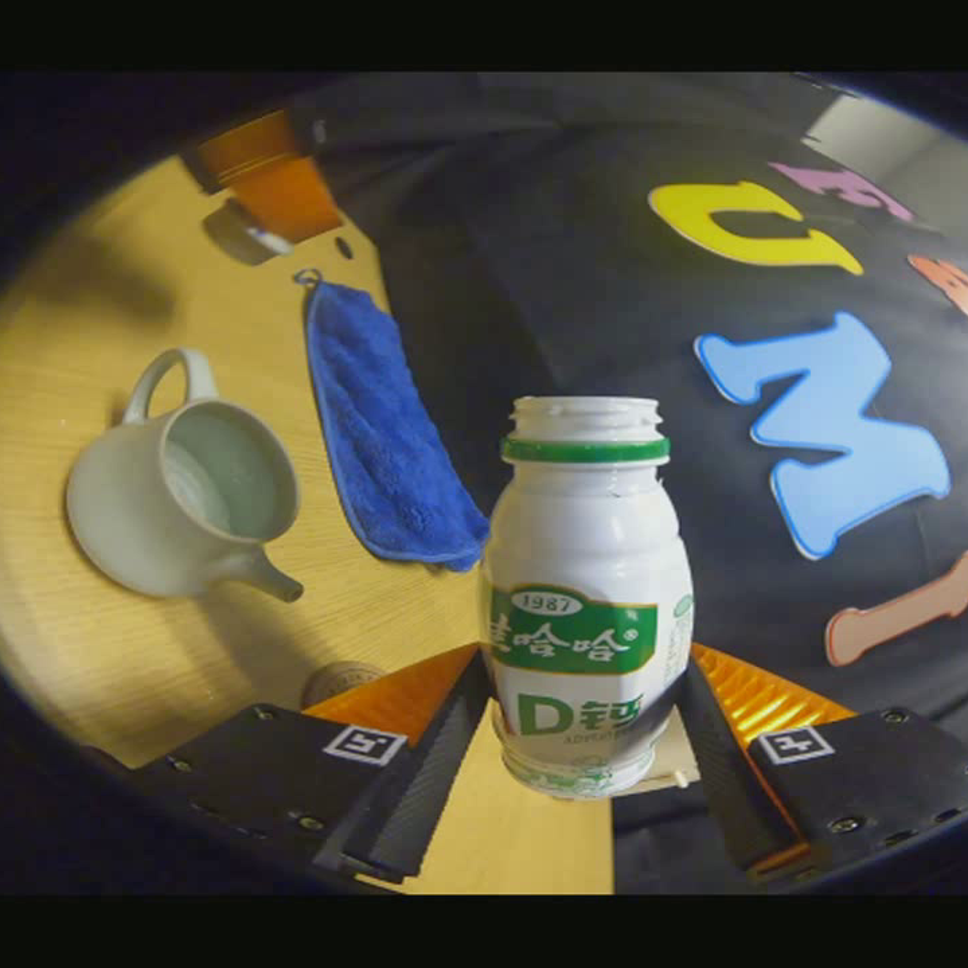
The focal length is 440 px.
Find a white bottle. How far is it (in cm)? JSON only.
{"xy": [585, 566], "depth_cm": 9.8}
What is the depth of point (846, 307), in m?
0.456
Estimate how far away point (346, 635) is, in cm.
24.8
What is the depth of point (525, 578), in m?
0.102
